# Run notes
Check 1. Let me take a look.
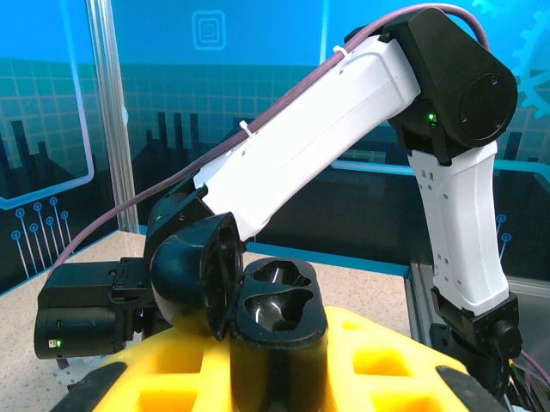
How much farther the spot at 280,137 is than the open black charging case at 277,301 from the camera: 6.6 inches.
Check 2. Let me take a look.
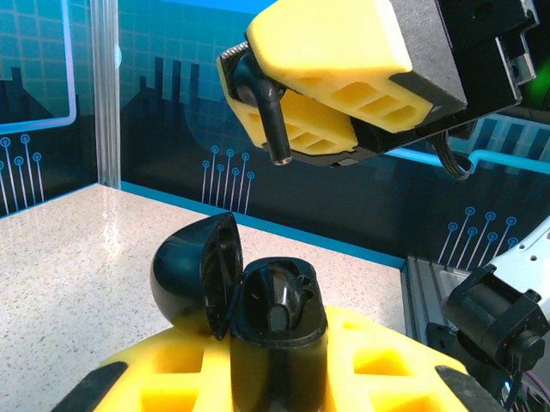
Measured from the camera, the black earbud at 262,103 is 3.5 inches away.
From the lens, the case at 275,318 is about 2.5 inches away.
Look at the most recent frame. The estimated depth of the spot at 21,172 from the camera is 24.9 inches.
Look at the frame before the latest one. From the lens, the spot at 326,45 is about 25.5 inches away.
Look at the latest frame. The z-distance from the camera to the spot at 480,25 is 4.5 inches.
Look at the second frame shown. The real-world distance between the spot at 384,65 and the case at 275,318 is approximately 2.6 inches.
